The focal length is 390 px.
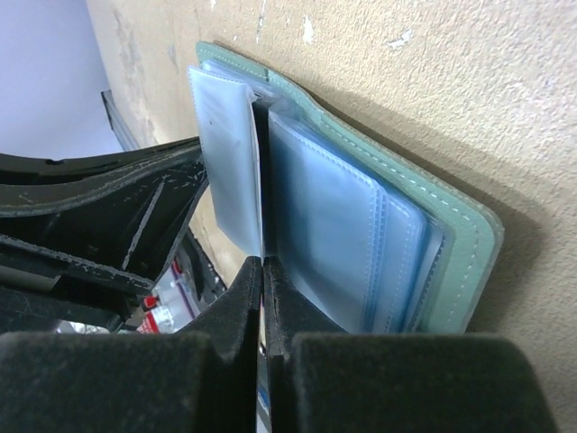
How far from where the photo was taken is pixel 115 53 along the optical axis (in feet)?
1.35

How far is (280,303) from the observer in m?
0.10

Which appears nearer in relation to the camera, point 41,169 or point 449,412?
point 449,412

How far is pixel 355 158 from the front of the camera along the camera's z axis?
0.11 m

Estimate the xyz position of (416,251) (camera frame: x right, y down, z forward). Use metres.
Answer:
(0.031, 0.008, 0.096)

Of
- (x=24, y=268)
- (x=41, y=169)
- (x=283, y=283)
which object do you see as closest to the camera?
(x=283, y=283)

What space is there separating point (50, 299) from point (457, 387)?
175 millimetres

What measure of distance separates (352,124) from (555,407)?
84mm

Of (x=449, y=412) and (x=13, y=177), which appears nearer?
(x=449, y=412)

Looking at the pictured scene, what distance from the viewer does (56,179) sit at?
0.17 m

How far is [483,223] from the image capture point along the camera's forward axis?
81 millimetres

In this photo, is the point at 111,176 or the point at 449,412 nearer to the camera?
the point at 449,412

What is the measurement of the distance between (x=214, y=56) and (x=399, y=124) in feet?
0.35

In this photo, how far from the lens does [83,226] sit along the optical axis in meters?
0.17

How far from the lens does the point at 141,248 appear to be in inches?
7.71

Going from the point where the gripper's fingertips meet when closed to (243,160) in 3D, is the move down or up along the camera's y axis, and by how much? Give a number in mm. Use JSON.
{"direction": "up", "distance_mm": 41}

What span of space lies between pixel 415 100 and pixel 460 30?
0.02 m

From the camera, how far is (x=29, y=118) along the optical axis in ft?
1.86

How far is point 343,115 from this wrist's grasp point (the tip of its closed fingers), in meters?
0.06

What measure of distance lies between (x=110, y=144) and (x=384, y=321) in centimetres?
66.3

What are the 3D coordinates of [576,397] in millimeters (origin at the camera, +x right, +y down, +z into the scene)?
(59, 37, 83)

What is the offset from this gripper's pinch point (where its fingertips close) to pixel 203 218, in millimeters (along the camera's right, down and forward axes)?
(-61, -16, 173)

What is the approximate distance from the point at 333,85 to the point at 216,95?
60 mm

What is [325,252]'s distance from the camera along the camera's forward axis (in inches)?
5.08

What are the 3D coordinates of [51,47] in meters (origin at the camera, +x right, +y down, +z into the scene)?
(-0.333, -0.238, 0.532)

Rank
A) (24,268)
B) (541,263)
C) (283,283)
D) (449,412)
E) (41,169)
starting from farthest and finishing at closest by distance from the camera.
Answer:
(41,169)
(24,268)
(283,283)
(541,263)
(449,412)

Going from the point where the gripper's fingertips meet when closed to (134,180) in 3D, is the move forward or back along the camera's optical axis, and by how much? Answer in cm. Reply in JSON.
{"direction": "forward", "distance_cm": 2.9}
